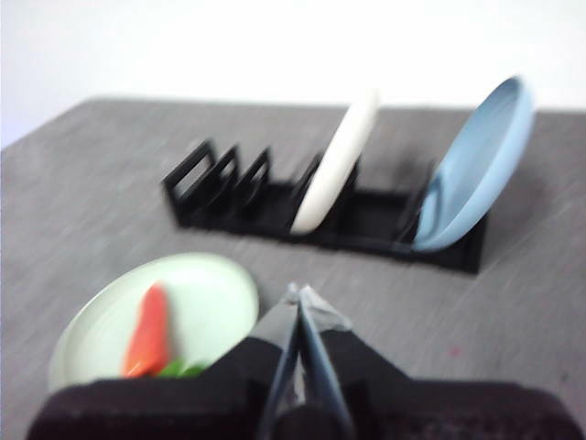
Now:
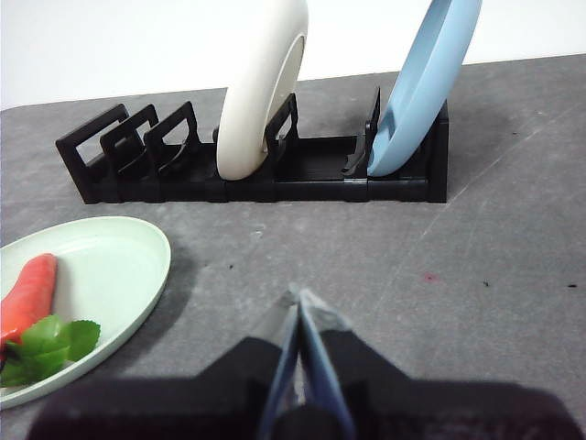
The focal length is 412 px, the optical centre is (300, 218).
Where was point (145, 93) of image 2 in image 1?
[214, 101]
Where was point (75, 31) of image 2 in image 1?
[157, 41]
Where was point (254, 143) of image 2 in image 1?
[324, 212]
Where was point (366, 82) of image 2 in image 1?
[419, 120]
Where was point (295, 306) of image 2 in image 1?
on the gripper
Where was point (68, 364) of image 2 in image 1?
hidden
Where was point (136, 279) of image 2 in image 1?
[229, 315]
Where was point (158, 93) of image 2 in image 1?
[227, 102]
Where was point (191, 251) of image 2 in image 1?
[268, 292]
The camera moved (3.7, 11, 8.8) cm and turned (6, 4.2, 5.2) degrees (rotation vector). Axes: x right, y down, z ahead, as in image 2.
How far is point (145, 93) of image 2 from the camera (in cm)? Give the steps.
Same point in image 1: (214, 101)
Lens distortion: small
With the camera's turn undone = (214, 101) rotated by (-6, -4.2, -5.2) degrees = (176, 154)
Shift in y = 154 - 93 = 61 px
Pixels from centre = 154 - 218 = -64 px
Depth = (focal length · move down - pixels from centre · move ahead) / shift = (412 · 11 - (-64) · 8.8) / 61 = (4532 - (-563.2)) / 61 = 5095.2 / 61 = 83.5 cm
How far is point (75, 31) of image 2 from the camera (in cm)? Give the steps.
Same point in image 1: (157, 41)
Lens distortion: small
With the camera's turn undone = (157, 41) rotated by (-6, -4.2, -5.2) degrees = (115, 100)
Shift in y = 100 - 31 = 69 px
Pixels from centre = 100 - 218 = -118 px
Depth = (focal length · move down - pixels from centre · move ahead) / shift = (412 · 11 - (-118) · 8.8) / 69 = (4532 - (-1038.4)) / 69 = 5570.4 / 69 = 80.7 cm
